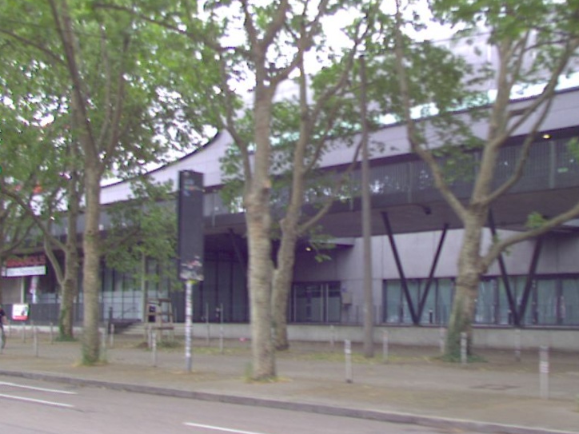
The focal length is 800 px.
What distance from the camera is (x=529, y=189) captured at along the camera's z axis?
27.4m

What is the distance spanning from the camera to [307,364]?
21.6 meters

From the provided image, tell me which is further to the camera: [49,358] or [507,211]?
[507,211]

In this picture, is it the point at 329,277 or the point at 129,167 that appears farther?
the point at 329,277

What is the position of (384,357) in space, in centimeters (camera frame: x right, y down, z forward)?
(291, 416, 2392)

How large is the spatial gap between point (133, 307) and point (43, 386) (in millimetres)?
29569

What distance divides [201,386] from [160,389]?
2.93ft

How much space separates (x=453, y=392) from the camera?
14.7 m

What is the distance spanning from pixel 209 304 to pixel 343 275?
350 inches

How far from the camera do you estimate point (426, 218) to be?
117 feet

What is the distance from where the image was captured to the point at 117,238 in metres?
38.3

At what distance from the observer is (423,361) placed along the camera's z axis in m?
21.8

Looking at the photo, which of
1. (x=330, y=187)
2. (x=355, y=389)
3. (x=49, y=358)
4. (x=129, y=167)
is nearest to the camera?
(x=355, y=389)

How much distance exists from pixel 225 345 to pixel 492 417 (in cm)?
2186

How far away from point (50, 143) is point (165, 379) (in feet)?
76.5

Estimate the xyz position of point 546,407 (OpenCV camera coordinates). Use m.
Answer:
(3.98, 2.85, 11.96)

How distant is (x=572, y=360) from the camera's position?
71.5ft

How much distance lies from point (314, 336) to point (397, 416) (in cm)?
2197

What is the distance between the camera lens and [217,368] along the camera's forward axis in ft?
68.2

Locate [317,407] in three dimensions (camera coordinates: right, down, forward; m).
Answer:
(0.47, 3.18, 13.47)

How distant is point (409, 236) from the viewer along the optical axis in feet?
151

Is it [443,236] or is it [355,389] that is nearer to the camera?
[355,389]

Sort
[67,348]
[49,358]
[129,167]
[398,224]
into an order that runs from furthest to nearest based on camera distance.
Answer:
1. [129,167]
2. [398,224]
3. [67,348]
4. [49,358]
